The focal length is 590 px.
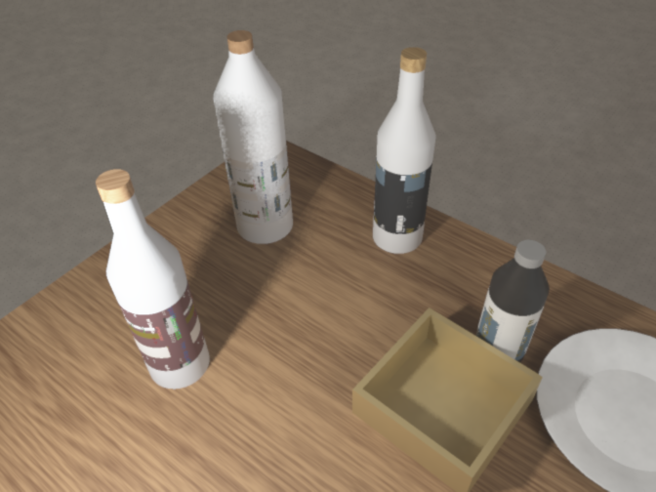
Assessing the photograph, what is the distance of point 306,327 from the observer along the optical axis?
2.585ft

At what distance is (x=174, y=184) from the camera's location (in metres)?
2.25

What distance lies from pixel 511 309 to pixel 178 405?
40.7cm

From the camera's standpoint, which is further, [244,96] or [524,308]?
[244,96]

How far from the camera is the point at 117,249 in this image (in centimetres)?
58.0

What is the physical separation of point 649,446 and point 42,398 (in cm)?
71.3

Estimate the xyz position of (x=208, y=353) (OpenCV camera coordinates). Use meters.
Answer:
(-0.152, 0.138, 0.752)

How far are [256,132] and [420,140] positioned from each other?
20.9 centimetres

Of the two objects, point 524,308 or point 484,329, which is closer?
point 524,308

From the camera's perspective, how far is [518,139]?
2410mm

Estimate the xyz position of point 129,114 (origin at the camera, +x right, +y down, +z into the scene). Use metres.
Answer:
(-0.871, -0.576, 2.592)

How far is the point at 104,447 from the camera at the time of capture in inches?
26.64

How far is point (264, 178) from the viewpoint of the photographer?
0.81 metres

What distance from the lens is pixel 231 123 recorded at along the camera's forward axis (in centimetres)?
74.7

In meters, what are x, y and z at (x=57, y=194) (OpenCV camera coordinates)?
(-1.020, -0.193, 2.226)

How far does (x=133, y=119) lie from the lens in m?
2.56

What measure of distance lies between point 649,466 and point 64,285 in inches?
30.73

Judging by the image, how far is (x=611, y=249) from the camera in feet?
6.47

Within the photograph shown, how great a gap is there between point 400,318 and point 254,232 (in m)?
0.26

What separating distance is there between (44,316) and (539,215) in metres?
1.73
